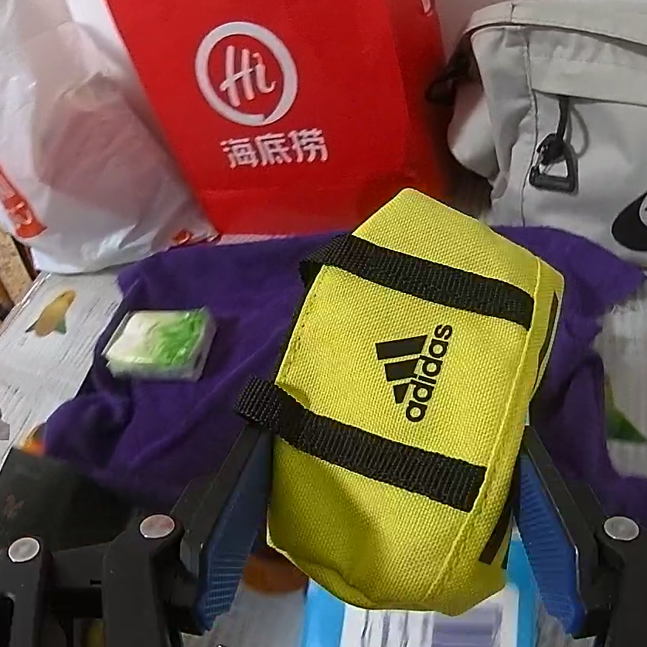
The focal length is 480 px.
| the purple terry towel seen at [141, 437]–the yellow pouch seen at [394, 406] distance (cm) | 25.4 |
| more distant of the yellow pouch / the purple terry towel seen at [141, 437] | purple terry towel |
